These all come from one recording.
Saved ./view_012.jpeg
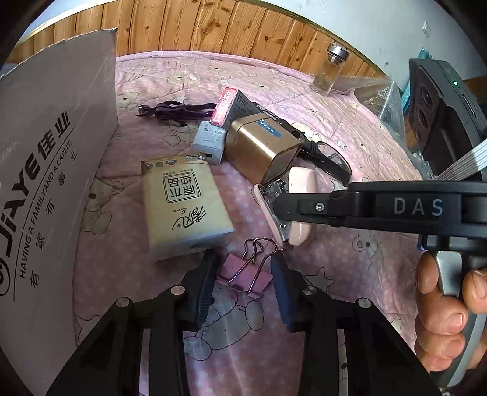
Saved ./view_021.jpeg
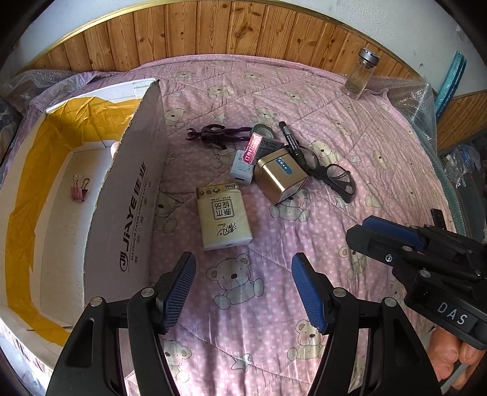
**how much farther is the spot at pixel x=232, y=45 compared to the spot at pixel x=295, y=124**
7.2 cm.

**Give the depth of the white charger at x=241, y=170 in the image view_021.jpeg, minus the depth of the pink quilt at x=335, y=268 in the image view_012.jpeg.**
10.0 cm.

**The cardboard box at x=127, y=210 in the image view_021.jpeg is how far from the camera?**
14.2 cm.

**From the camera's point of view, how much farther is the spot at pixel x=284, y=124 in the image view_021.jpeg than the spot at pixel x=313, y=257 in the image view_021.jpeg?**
8.7 cm.

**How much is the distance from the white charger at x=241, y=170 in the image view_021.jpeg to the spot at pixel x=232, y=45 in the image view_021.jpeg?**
45.9 cm.

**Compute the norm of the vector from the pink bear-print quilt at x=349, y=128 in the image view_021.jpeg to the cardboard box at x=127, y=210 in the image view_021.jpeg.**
45.6 cm.

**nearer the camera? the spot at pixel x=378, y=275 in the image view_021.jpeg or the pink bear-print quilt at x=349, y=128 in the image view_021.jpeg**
The spot at pixel x=378, y=275 in the image view_021.jpeg.

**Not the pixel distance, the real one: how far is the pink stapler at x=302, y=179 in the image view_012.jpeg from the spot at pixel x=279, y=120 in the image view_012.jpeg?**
9.9 cm.

